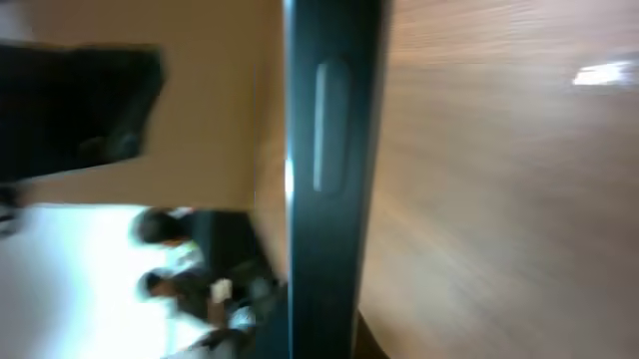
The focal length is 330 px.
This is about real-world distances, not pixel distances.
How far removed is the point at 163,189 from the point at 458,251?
720 mm

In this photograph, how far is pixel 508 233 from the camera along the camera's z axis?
0.702ft

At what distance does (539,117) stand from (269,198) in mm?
664

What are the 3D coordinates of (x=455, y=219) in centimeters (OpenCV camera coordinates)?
(11.1, 3.3, 25.7)

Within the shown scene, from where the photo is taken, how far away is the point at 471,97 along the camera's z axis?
246 millimetres

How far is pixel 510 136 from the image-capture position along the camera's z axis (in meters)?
0.21

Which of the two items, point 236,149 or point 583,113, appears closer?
point 583,113

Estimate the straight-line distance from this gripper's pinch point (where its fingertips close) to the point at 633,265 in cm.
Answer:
16.4

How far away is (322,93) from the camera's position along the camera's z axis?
0.146ft

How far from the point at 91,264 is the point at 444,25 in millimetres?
3125

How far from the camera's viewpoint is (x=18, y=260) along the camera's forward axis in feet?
7.98

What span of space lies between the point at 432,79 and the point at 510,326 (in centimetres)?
20.1

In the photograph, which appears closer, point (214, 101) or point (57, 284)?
point (214, 101)

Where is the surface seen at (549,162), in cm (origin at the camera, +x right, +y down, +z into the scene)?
(13.9, -1.0, 19.1)

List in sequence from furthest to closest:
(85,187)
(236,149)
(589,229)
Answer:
(236,149) > (85,187) > (589,229)

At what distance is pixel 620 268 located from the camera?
159 mm

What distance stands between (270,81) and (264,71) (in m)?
0.03

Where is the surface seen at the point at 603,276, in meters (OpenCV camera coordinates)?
(0.148, 0.051, 0.165)

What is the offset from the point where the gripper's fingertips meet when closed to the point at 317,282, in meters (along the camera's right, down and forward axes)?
(0.000, -0.017, -0.039)

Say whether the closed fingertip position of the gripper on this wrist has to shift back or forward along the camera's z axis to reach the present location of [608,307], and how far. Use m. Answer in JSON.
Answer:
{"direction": "forward", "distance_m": 0.068}

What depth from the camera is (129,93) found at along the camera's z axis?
158mm

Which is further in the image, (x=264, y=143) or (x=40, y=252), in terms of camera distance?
(x=40, y=252)

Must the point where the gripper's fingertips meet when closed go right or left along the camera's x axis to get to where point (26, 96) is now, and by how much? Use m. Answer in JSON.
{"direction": "left", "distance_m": 0.144}

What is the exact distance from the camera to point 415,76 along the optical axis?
0.30 meters

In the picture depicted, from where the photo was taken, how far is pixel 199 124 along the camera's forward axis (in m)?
0.78

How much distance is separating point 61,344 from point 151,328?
644mm

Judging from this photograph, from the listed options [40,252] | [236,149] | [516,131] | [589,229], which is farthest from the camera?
[40,252]
